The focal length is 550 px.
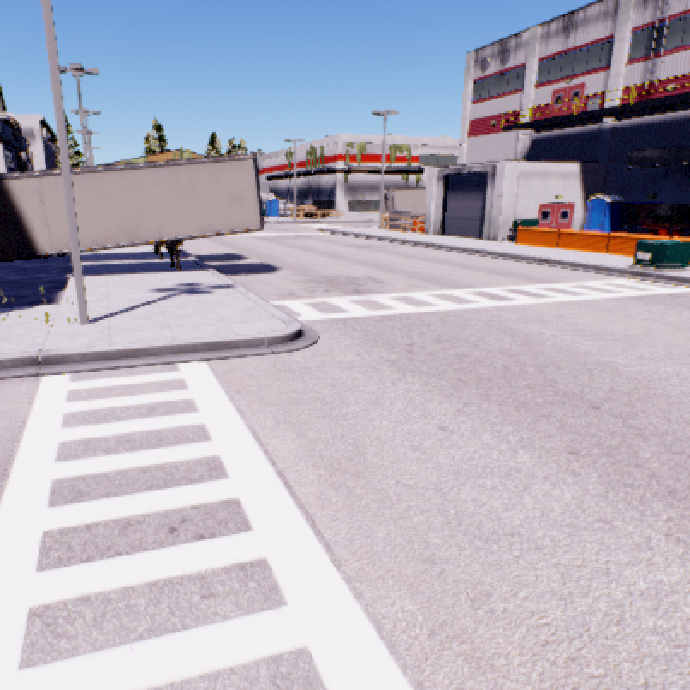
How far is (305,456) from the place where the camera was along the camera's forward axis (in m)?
6.56

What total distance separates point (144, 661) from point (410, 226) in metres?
44.6

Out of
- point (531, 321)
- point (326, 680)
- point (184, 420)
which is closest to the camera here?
point (326, 680)

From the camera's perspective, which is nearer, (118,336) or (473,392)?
(473,392)

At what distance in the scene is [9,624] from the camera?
147 inches

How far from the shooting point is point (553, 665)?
146 inches

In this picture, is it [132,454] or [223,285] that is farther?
[223,285]

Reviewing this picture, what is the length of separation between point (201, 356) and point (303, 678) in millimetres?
7580

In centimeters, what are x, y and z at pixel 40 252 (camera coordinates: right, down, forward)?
(-1075, -323, 1848)

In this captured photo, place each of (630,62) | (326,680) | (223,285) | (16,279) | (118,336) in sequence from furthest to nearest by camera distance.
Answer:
(630,62) > (16,279) > (223,285) > (118,336) > (326,680)

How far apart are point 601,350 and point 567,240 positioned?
21531mm

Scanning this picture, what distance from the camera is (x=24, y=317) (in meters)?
12.5

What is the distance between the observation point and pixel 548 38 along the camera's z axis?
4238 cm

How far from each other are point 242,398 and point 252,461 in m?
2.19

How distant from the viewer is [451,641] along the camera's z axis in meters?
3.86

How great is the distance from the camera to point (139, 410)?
7818 mm

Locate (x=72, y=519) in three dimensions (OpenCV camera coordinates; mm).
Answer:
(-2662, 1705, 5049)

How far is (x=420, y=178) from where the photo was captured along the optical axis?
8084cm

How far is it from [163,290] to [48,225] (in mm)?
5539

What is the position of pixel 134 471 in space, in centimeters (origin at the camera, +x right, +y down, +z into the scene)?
(-243, 146, 602)

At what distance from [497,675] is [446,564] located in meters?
1.14

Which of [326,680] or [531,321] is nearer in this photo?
[326,680]

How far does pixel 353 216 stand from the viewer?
78.1m
